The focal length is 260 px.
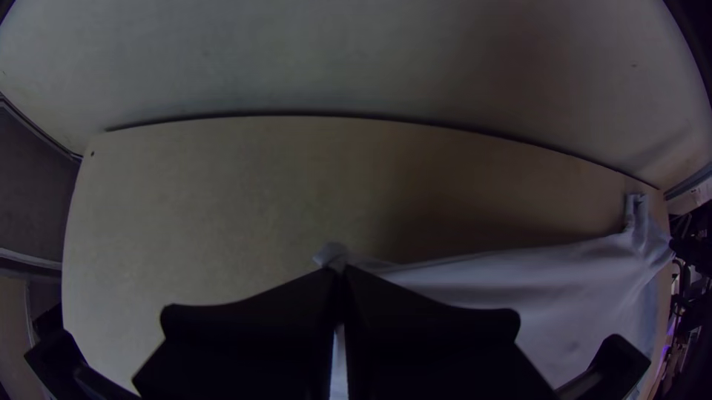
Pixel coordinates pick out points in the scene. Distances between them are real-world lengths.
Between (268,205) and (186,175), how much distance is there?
8.1 cm

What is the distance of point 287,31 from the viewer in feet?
0.47

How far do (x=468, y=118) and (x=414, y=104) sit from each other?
59 millimetres

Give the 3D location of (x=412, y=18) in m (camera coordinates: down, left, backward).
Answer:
(-0.117, -0.046, -0.126)

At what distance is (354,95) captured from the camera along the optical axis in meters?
0.20

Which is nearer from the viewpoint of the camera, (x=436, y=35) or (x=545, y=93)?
(x=436, y=35)

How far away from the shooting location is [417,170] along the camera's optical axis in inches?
8.04

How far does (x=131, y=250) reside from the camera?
0.551ft

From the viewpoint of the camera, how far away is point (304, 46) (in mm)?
155

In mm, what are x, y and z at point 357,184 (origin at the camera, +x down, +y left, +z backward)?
(-15, -14, -196)

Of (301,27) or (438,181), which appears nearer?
(301,27)

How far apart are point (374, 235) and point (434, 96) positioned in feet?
0.42

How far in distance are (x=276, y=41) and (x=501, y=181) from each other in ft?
0.75

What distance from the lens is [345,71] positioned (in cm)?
17.8

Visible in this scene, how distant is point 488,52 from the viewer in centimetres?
14.0

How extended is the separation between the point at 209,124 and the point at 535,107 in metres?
0.30

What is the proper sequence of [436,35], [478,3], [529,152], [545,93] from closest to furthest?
[478,3] < [436,35] < [545,93] < [529,152]

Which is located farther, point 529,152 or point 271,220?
point 529,152

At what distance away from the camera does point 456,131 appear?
0.22m

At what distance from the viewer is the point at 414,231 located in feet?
0.61

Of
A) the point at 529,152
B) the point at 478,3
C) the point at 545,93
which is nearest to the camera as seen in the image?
the point at 478,3

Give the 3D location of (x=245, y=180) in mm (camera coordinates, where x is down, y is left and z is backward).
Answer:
(-18, 73, -191)

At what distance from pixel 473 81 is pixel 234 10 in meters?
0.18
